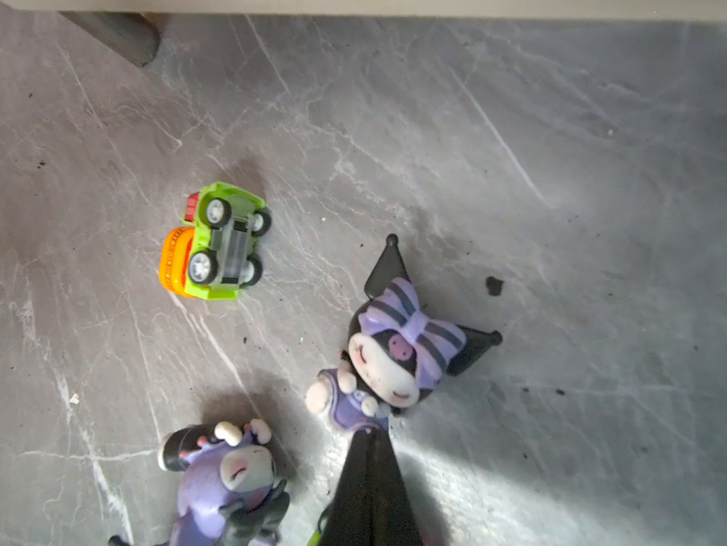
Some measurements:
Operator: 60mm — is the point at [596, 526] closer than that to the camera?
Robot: No
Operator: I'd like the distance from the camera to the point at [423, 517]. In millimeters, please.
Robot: 127mm
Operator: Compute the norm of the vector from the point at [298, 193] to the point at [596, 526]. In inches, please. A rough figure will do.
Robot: 6in
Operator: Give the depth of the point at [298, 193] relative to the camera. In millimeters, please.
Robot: 153mm
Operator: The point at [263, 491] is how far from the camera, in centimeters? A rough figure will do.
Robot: 13cm
